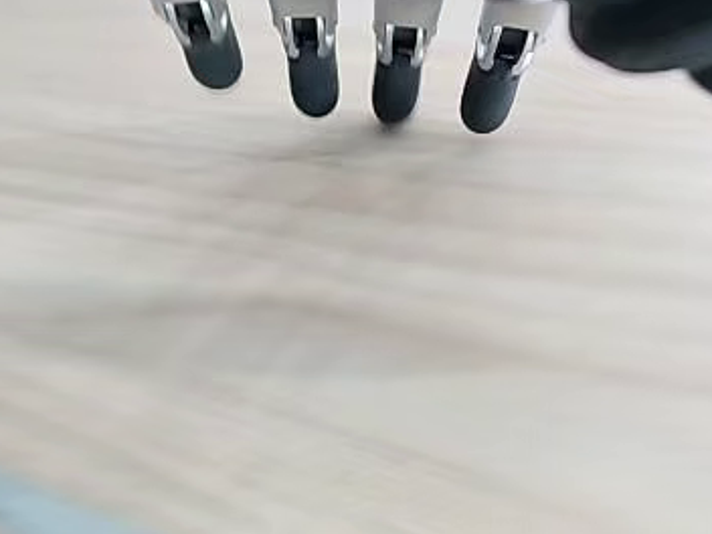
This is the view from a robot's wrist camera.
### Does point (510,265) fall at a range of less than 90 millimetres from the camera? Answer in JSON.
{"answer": false}

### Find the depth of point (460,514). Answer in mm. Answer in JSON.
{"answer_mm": 103}

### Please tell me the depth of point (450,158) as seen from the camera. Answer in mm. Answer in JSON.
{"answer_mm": 173}

